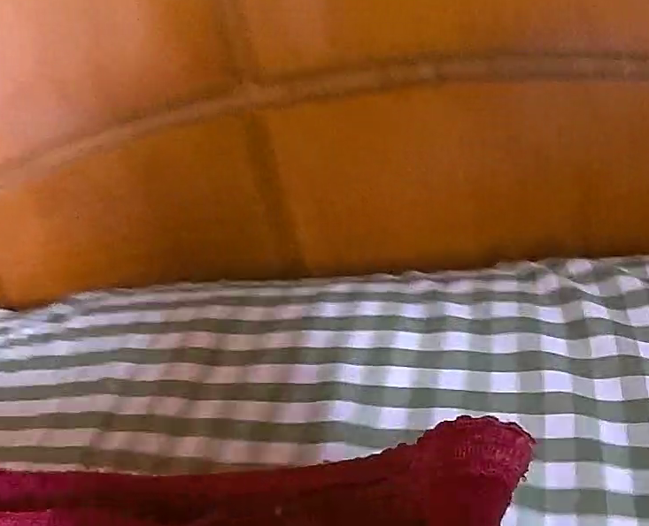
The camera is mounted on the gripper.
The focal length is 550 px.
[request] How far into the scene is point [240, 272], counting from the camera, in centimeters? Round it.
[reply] Roughly 49 centimeters.
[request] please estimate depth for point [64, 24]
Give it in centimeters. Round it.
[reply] Looks like 39 centimeters.
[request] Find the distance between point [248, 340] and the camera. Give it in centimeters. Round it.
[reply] Point [248, 340] sits about 37 centimeters away.
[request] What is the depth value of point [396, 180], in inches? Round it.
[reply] 16 inches from the camera.
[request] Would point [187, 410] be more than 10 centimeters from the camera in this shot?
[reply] yes
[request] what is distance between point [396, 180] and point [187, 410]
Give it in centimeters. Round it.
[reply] Somewhere around 22 centimeters.
